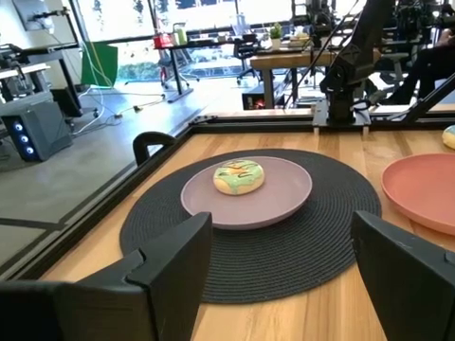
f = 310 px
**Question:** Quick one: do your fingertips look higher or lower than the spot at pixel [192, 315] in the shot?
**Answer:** higher

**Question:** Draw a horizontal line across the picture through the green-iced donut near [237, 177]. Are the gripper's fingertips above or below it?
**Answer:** below

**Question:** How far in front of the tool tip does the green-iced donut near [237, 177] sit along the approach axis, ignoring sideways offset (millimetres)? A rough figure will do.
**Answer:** about 351 mm

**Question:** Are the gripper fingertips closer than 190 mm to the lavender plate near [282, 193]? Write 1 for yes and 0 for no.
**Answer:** 0

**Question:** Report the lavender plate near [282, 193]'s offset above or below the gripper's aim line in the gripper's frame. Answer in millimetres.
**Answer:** down 134 mm

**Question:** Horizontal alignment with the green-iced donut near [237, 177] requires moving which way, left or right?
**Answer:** left

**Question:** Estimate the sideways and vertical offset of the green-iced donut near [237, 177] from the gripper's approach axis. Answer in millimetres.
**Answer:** left 40 mm, down 112 mm

